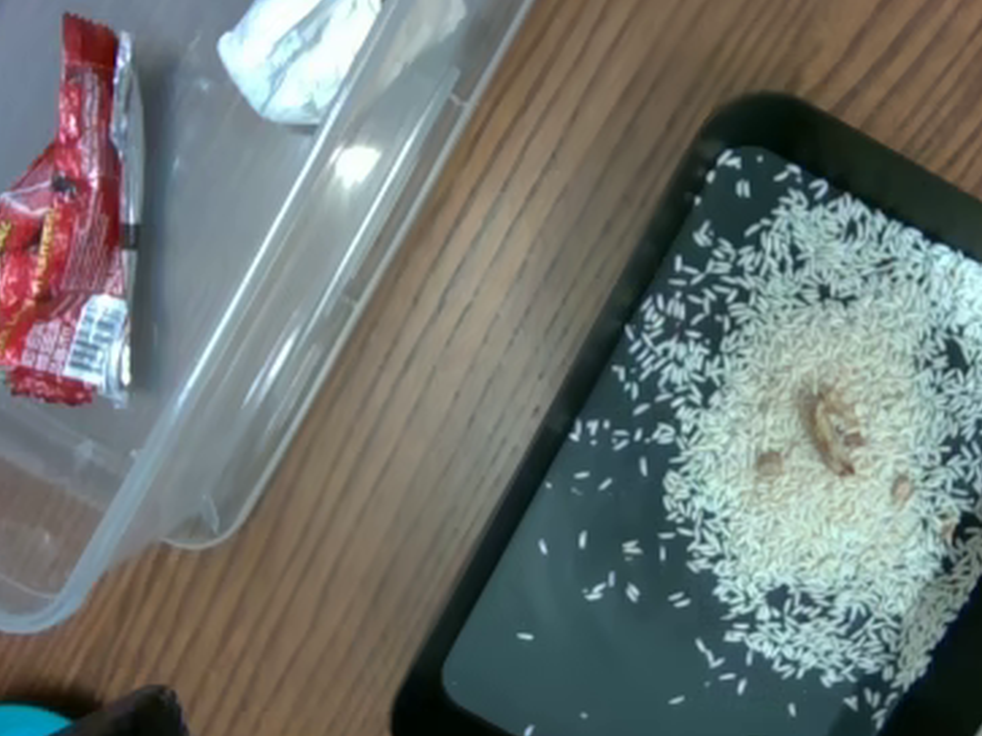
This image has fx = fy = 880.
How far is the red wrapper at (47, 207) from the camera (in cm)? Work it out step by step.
True size ≈ 13.1 cm
Edge pixels: (11, 391), (84, 19)
Size in pixels = √((84 - 11)² + (391 - 19)²) = 379 px
Distance from the camera = focal length · true size / size in pixels = 880 · 13.1 / 379 = 30.4 cm
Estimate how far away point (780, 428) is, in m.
0.334
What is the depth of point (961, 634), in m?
0.339
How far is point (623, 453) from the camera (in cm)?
33.8
